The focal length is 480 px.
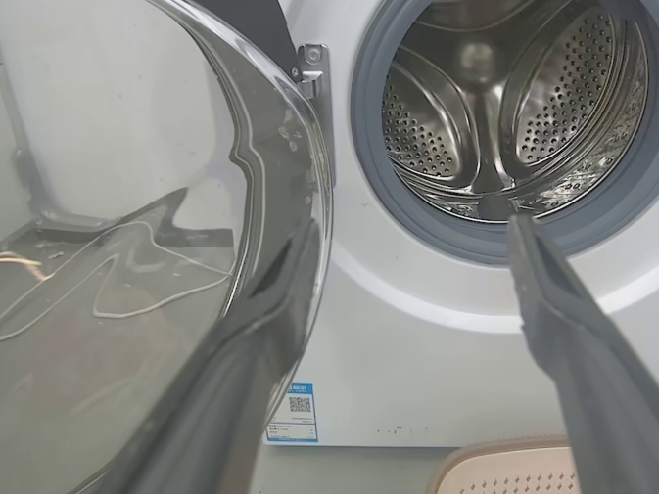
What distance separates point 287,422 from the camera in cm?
67.1

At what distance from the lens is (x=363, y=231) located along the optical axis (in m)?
0.529

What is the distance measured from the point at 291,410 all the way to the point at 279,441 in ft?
0.232

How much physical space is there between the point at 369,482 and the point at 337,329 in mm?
242

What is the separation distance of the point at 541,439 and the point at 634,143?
0.340 metres

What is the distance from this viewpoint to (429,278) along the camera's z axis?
544mm

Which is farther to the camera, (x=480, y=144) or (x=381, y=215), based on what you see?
(x=480, y=144)

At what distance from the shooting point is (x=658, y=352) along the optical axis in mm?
524

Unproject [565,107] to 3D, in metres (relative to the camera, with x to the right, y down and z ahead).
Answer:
(0.388, -0.232, 0.725)

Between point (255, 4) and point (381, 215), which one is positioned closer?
point (255, 4)

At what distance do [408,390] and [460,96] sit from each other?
1.627 feet

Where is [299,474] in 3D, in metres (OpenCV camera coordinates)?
(-0.038, 0.307, 0.692)

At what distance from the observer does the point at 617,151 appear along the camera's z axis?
47.3cm

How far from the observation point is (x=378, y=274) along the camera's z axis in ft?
1.812

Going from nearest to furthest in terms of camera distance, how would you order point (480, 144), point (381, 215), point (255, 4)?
point (255, 4)
point (381, 215)
point (480, 144)

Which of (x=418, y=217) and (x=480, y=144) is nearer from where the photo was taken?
(x=418, y=217)

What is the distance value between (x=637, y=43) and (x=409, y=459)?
0.599 metres

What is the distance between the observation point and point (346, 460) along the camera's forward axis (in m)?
0.701

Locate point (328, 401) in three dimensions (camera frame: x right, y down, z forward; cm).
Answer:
(0.1, 19.6, 64.1)

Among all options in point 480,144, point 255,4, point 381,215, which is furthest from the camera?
point 480,144

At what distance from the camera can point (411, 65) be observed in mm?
778

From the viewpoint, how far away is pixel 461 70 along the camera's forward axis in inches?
30.53

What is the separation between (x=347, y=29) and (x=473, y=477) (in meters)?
0.482
